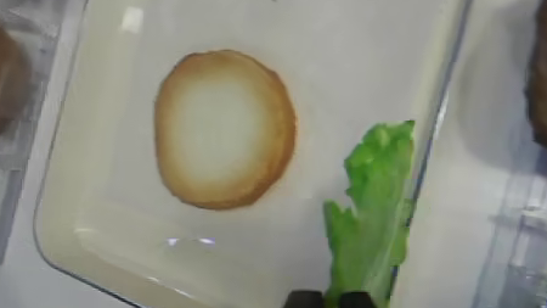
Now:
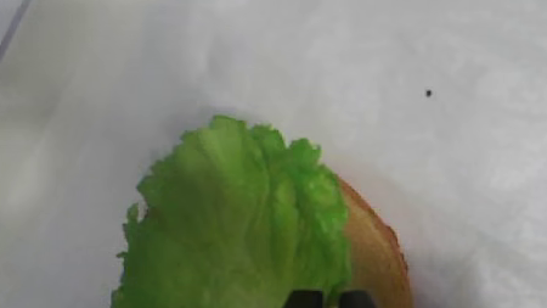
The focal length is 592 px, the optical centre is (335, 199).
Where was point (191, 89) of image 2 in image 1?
[171, 40]
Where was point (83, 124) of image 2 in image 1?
[125, 79]
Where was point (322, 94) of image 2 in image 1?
[232, 18]
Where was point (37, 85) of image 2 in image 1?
[99, 62]
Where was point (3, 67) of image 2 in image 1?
[80, 53]
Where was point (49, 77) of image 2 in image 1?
[104, 57]
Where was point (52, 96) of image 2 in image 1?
[108, 68]
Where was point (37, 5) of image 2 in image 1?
[91, 18]
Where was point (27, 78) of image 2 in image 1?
[93, 58]
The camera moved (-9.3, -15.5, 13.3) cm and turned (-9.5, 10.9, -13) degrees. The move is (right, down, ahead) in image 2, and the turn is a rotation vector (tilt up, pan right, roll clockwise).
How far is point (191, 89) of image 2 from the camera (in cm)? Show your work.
Match in image 1: (171, 40)
Lens distortion: small
Corrected for the turn = (171, 40) rotated by (9.5, -10.9, 13) degrees = (85, -139)
Shift in y = -139 − 89 = -228 px
Pixels from centre = -139 − 199 = -338 px
Depth = (focal length × move down − pixels from centre × move ahead) / shift = (592 × (-15.5) − (-338) × 13.3) / (-228) = (-9176 − (-4495.4)) / (-228) = -4680.6 / (-228) = 20.5 cm
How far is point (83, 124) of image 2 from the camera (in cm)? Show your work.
Match in image 1: (125, 79)
Lens distortion: small
Corrected for the turn = (125, 79) rotated by (9.5, -10.9, 13) degrees = (22, -110)
Shift in y = -110 − 124 = -234 px
Pixels from centre = -110 − 199 = -309 px
Depth = (focal length × move down − pixels from centre × move ahead) / shift = (592 × (-15.5) − (-309) × 13.3) / (-234) = (-9176 − (-4109.7)) / (-234) = -5066.3 / (-234) = 21.7 cm
